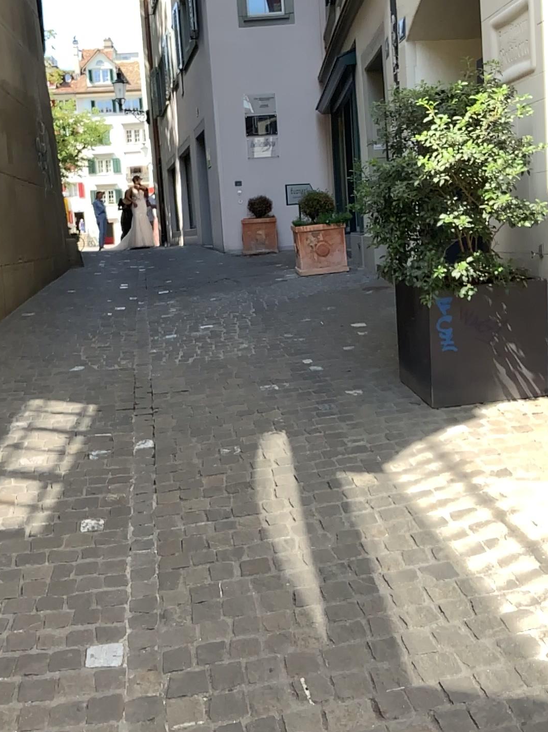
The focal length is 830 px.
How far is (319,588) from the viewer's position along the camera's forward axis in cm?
263

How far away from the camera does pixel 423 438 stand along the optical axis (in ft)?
12.4

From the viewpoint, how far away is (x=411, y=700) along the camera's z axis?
212 centimetres

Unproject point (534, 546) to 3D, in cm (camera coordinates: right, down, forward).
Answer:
(85, 58, 273)

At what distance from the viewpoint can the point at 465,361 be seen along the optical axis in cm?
412

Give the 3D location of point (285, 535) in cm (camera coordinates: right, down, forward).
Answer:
(4, 60, 300)

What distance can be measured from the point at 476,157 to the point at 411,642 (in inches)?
88.9

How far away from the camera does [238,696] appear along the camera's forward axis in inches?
86.4

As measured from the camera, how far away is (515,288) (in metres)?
4.10

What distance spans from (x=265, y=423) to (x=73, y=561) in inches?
59.5

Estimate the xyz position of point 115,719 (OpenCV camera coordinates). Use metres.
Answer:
(-0.40, 0.89, 2.14)

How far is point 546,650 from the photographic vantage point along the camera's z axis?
2237mm

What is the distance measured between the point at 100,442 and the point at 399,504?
162cm

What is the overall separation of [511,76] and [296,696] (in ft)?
11.7

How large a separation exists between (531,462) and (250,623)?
147cm

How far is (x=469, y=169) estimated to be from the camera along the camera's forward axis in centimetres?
382

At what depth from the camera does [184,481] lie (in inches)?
140
